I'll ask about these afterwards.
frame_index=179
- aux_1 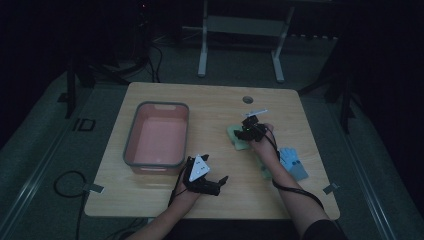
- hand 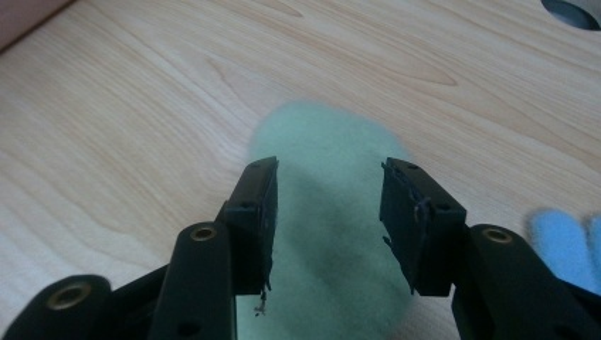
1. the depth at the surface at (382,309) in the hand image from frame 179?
4.7 inches
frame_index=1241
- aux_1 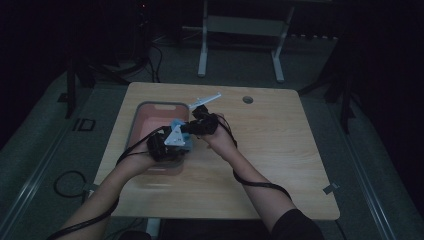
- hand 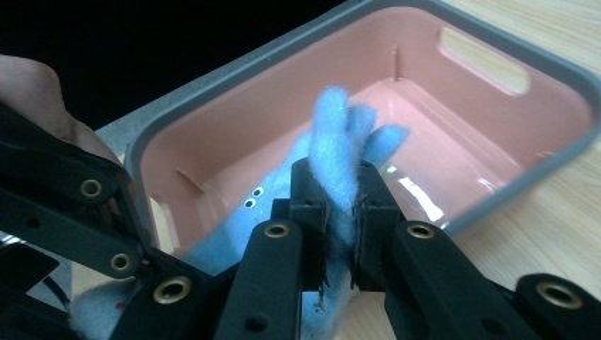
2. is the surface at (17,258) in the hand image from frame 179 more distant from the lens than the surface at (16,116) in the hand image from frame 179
no
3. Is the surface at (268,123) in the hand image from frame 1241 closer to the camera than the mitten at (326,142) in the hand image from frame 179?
no
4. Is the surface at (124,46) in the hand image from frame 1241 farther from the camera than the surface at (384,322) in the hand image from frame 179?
yes
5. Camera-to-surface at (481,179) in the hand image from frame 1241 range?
9.5 inches
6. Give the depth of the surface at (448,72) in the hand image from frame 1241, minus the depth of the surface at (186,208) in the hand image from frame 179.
4.8 inches
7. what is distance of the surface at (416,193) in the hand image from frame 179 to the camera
2.9 inches
